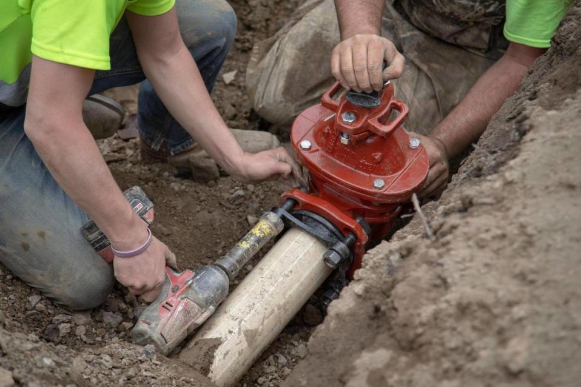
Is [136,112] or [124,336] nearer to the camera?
[124,336]

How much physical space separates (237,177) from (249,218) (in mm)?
448

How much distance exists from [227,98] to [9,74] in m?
1.55

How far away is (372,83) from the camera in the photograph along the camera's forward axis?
75.6 inches

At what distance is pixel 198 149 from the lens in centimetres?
287

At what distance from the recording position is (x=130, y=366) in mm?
1705

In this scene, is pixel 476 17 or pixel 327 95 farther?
pixel 476 17

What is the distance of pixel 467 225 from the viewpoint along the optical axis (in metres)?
1.36

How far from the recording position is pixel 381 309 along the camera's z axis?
1371mm

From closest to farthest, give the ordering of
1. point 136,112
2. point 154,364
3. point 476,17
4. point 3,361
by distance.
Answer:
point 3,361, point 154,364, point 476,17, point 136,112

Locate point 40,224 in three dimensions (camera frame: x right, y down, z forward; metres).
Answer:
(-0.88, 0.11, 2.09)

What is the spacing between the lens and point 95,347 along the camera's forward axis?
77.8 inches

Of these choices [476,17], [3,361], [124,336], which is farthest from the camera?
[476,17]

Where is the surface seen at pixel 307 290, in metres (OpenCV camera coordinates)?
(0.06, 0.33, 2.03)

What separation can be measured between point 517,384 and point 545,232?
1.14 feet

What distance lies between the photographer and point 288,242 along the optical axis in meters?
2.05

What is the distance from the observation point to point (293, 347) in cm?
220

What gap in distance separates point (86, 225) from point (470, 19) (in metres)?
1.97

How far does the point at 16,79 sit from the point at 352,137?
111 cm

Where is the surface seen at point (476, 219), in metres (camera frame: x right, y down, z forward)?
(0.43, 0.06, 1.37)

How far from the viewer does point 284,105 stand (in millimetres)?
3097

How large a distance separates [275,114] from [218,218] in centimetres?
73

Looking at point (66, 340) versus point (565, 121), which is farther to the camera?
point (66, 340)
